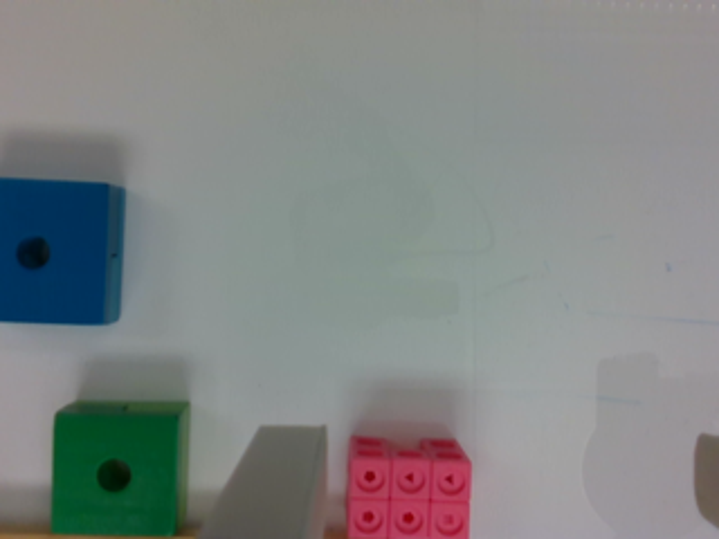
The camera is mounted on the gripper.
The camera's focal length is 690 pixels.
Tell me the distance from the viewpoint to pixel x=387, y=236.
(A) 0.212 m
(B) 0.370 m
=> (B)
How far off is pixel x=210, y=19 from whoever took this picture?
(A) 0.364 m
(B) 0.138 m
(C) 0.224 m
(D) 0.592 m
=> (A)
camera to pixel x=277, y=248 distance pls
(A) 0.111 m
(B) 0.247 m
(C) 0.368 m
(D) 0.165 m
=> (C)
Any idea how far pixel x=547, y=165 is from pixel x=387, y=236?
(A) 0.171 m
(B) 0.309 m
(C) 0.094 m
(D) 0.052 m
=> (C)
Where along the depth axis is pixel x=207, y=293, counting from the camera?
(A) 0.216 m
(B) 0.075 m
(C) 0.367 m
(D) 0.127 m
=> (C)
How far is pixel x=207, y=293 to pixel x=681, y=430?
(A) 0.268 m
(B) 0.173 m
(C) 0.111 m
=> (A)
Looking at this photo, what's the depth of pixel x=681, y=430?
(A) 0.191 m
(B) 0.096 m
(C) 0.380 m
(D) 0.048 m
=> (C)
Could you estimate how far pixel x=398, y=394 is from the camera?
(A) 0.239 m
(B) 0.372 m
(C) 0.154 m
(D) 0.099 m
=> (B)
